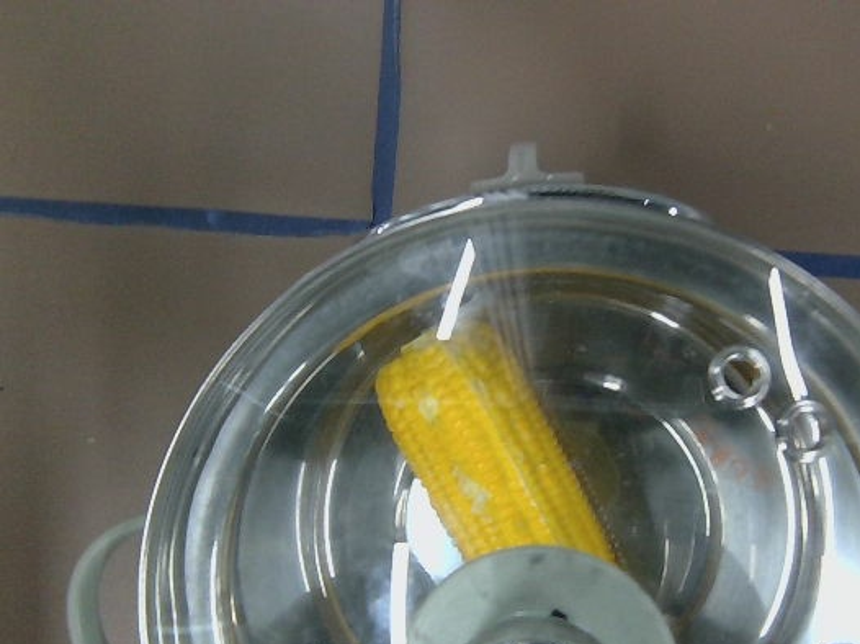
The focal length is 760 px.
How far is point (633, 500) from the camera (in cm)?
32.2
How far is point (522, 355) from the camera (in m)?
0.274
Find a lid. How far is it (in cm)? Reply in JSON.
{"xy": [739, 450], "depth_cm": 30.0}
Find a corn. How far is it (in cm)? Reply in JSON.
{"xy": [474, 433], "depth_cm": 26.1}
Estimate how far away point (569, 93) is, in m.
0.329
